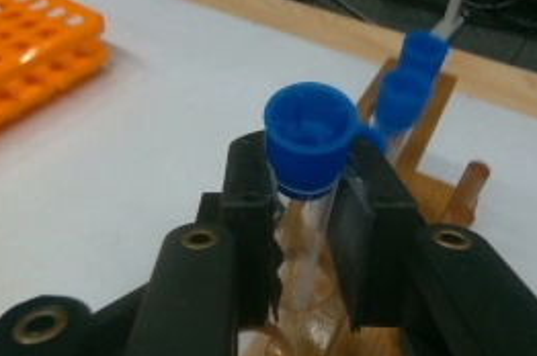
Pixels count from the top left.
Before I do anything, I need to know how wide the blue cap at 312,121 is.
Close to 1.2cm.

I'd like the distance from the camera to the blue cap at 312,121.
About 7.2cm from the camera.

